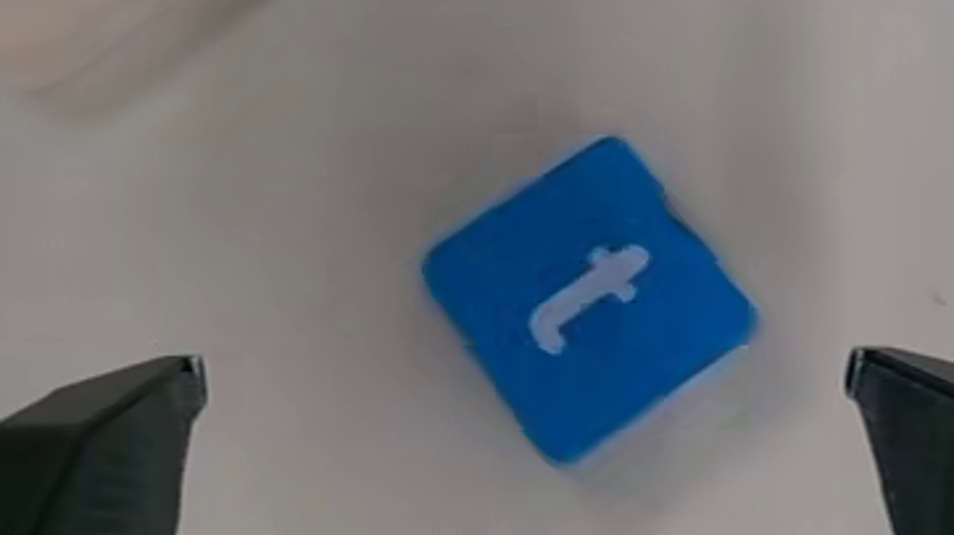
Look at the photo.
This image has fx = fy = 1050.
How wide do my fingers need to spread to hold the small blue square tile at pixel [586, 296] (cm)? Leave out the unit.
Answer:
3.5
